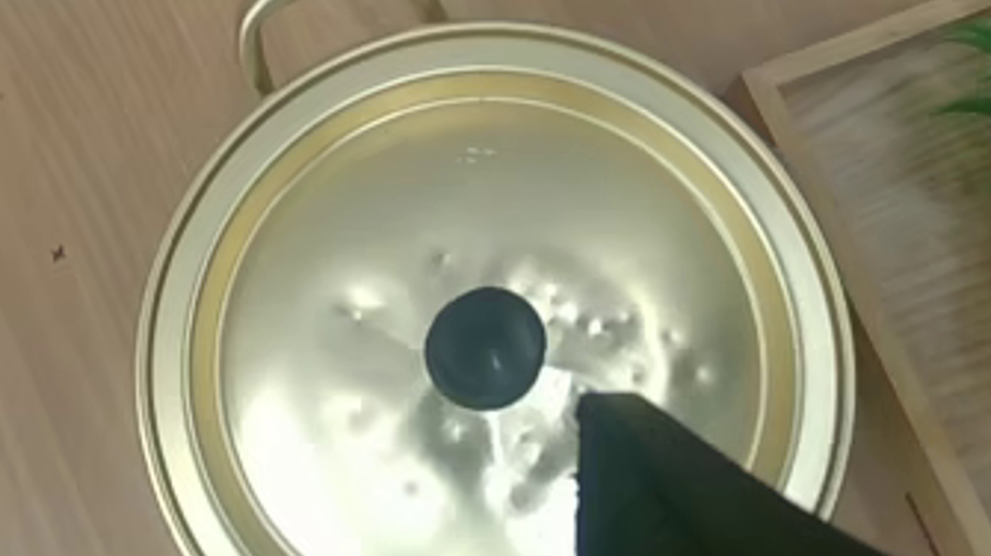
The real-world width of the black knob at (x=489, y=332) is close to 0.026 metres.
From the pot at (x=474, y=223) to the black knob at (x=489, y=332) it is 0.041 metres.
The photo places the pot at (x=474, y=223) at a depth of 0.286 metres.
